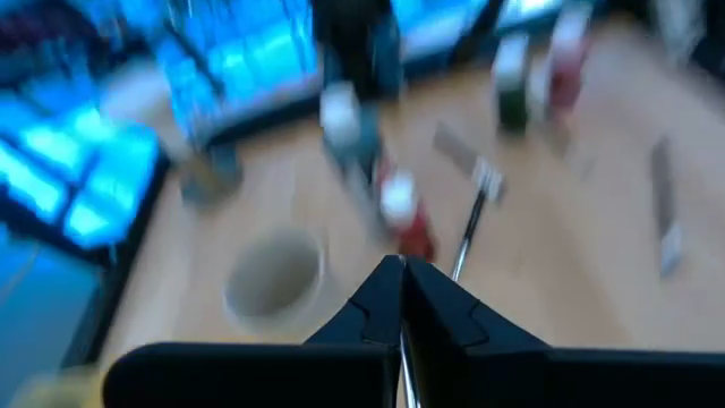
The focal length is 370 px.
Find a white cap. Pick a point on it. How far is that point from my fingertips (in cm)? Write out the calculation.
Where the fingertips would meet: at (400, 271), depth ≈ 11.0 cm
White cap: at (399, 197), depth ≈ 29.0 cm
Ahead = object depth - fingertip depth = 29.0 - 11.0 = 18.0 cm
Right of the fingertips ≈ 1.6 cm
Down from the fingertips ≈ -2.7 cm
Total distance = sqrt(ahead^2 + right^2 + down^2) = sqrt(18.0^2 + 1.6^2 + (-2.7)^2) = 18.3 cm
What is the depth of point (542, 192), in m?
0.366
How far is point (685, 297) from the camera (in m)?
0.271
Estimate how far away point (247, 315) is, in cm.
27.1
